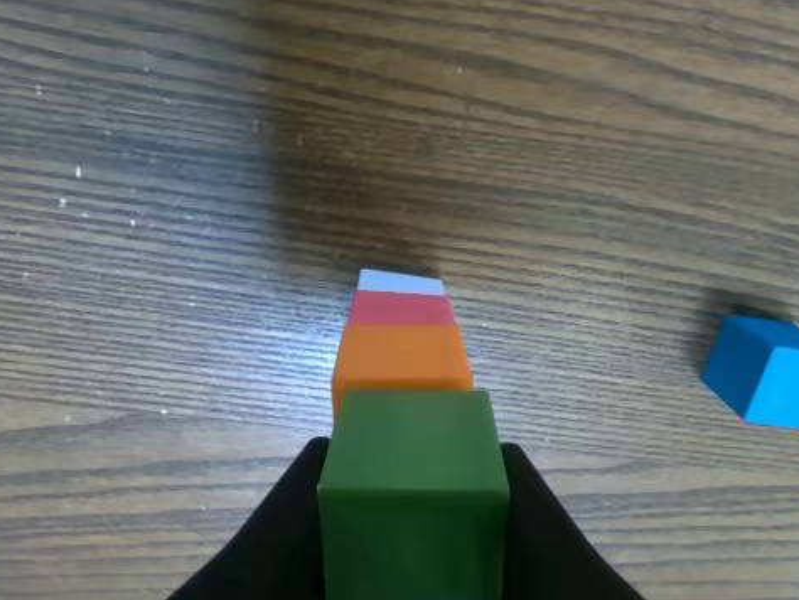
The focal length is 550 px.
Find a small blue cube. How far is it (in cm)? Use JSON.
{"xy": [777, 373], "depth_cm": 16.2}
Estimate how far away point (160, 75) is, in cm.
15.4
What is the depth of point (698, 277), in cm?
17.9
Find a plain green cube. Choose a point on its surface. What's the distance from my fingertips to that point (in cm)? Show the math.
Where the fingertips would meet: at (411, 473), depth ≈ 9.9 cm
Plain green cube: at (415, 491), depth ≈ 7.7 cm
Ahead = object depth − fingertip depth = 7.7 − 9.9 = -2.2 cm
Right of the fingertips ≈ 0.0 cm
Down from the fingertips ≈ -0.4 cm
Straight-line distance = √(ahead² + right² + down²) = √((-2.2)² + 0.0² + (-0.4)²) = 2.2 cm
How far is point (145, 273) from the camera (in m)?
0.172
